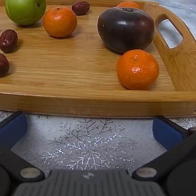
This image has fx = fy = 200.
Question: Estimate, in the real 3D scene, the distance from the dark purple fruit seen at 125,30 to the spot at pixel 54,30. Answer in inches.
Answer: about 3.4 inches

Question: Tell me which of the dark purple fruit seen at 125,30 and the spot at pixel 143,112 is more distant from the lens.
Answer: the dark purple fruit seen at 125,30

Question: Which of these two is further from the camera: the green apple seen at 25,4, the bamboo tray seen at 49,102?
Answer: the green apple

